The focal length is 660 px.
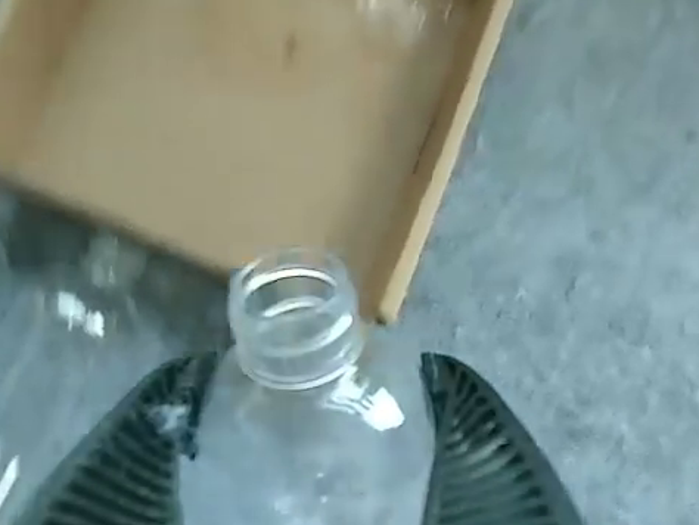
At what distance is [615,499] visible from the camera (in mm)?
242

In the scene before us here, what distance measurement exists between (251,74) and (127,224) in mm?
84

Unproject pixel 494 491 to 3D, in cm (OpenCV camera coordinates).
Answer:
(1.9, 3.1, 9.0)

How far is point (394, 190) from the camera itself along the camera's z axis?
0.835ft

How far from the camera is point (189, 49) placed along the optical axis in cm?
25.5

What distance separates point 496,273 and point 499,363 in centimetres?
3.4

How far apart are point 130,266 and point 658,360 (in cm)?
19.9

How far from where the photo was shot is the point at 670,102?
27.5 cm

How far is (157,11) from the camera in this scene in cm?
25.6

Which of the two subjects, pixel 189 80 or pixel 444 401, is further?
pixel 189 80

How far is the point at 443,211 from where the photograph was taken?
25.6 centimetres

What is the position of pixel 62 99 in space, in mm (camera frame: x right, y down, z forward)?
(-108, -61, 247)

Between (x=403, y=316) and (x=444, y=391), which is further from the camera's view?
(x=403, y=316)

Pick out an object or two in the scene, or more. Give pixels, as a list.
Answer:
- open-neck bottle (286, 310)

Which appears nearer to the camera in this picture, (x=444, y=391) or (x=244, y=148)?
(x=444, y=391)

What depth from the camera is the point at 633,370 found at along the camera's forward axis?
252mm

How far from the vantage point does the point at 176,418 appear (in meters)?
0.10

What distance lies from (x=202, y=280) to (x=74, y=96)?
0.280 ft
